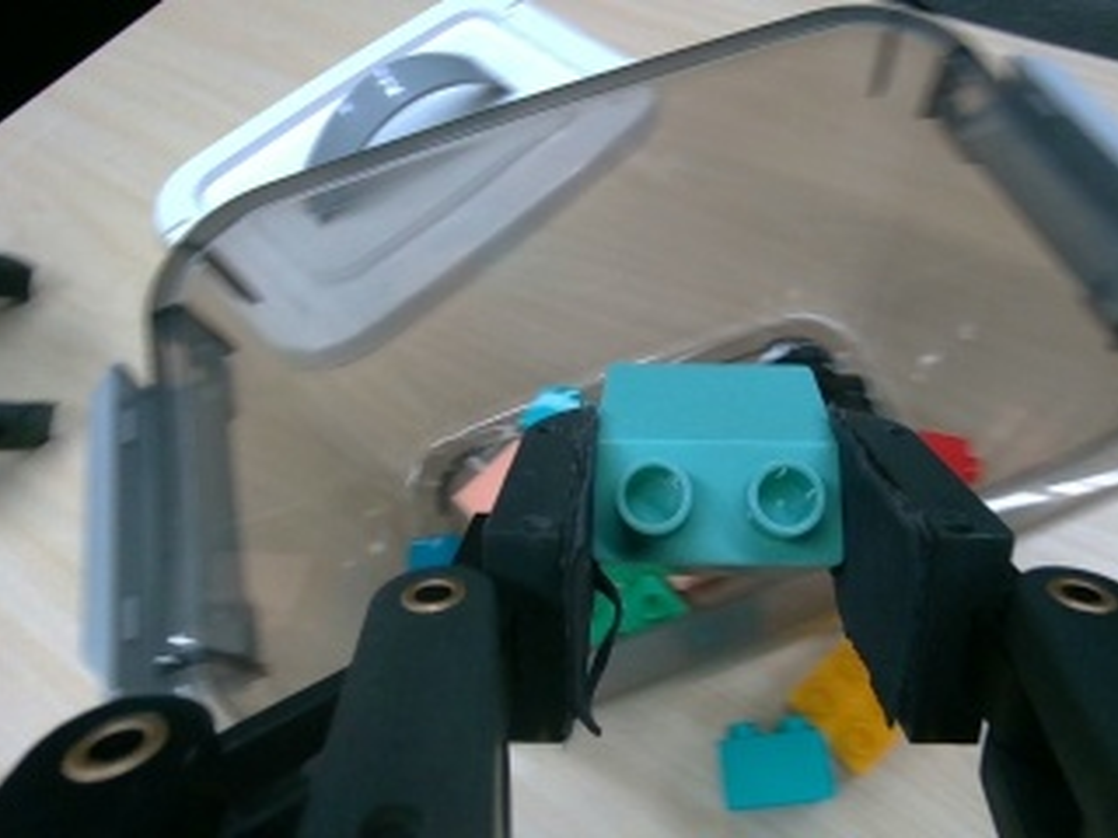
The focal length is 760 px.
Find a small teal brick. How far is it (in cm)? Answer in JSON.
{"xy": [773, 766], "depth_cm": 22.0}
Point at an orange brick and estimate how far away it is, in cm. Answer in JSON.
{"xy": [850, 700], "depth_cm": 23.7}
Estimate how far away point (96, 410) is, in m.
0.193
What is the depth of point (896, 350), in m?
0.302
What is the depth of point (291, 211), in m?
0.216
